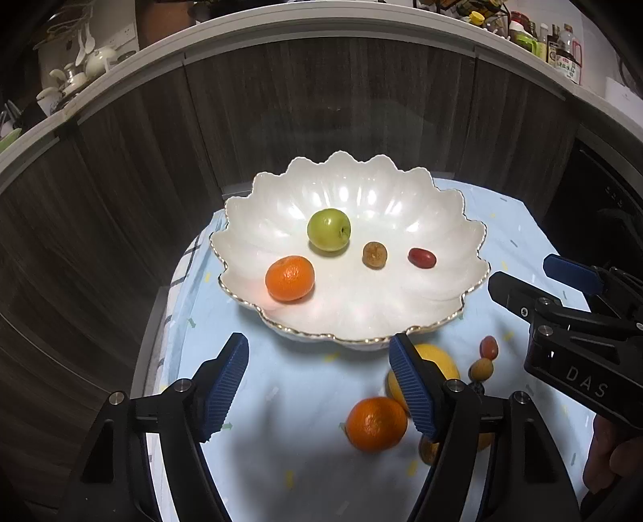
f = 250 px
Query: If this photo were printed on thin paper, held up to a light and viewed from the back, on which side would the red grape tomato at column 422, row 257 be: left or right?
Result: Left
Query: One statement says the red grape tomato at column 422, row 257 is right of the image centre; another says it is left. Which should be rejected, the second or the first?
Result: The second
